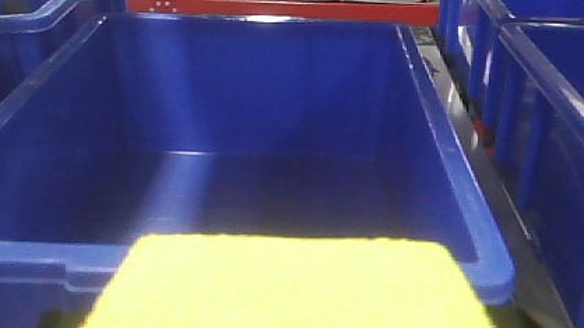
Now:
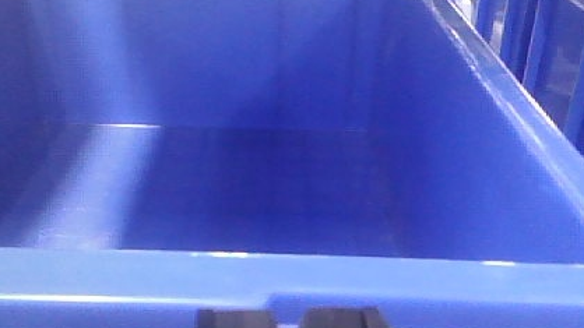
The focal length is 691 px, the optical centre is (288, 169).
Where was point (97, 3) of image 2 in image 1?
[169, 62]
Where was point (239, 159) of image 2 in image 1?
[276, 182]
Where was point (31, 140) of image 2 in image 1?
[119, 165]
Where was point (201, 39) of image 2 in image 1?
[248, 89]
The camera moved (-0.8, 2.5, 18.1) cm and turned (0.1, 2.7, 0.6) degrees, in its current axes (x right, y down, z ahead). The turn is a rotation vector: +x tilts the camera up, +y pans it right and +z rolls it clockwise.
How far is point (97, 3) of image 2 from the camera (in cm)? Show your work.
Same point in image 1: (169, 62)
Lens distortion: small
Without the rotation = (169, 62) rotated by (-0.1, -2.7, -0.6) degrees = (134, 64)
Disparity in y = 64 - 3 = 61 px
Pixels from centre = 64 - 169 = -105 px
Depth = (focal length × move down - pixels from centre × move ahead) / disparity = (691 × 2.5 - (-105) × 18.1) / 61 = (1727.5 - (-1900.5)) / 61 = 3628 / 61 = 59.5 cm
